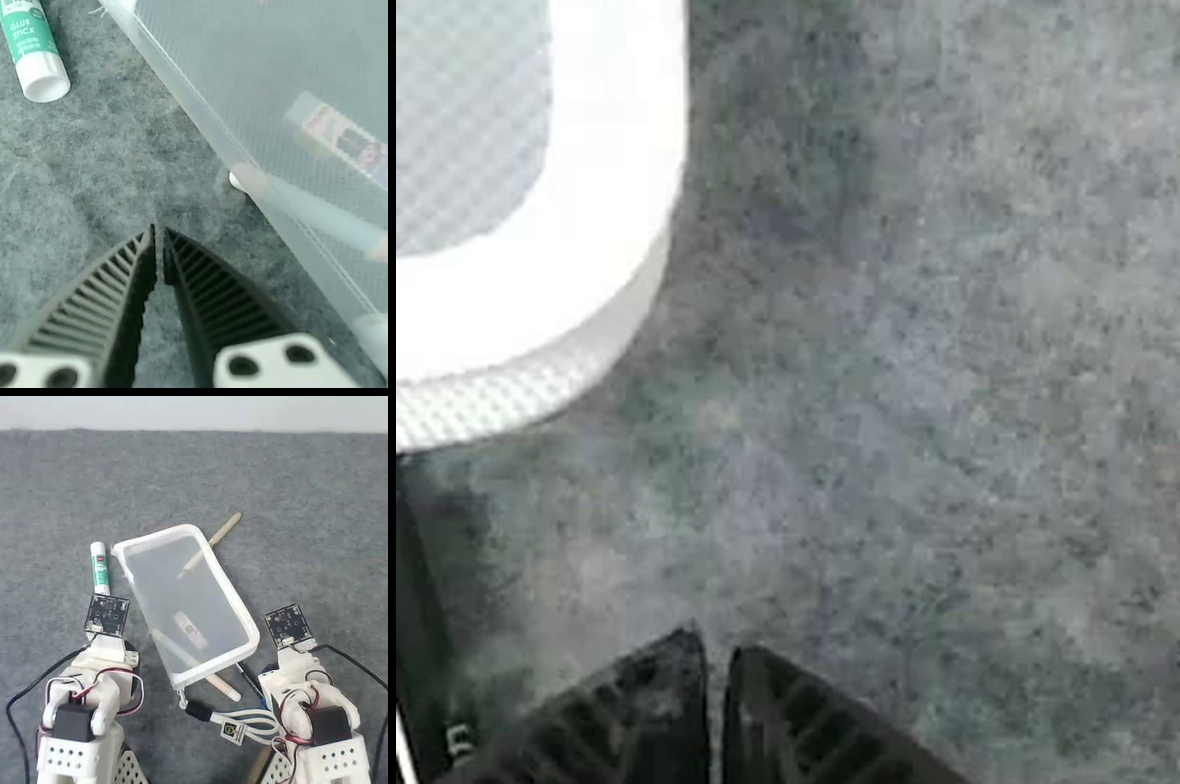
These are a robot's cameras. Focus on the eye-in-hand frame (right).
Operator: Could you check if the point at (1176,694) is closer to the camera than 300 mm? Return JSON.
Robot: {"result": true}
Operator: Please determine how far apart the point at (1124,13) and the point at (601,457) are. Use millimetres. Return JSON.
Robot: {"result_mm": 77}
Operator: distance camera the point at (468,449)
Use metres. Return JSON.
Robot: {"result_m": 0.139}
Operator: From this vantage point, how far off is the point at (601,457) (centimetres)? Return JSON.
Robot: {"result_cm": 13.9}
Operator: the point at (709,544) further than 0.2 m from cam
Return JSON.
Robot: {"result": false}
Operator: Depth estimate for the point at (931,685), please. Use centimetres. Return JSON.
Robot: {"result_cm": 13.6}
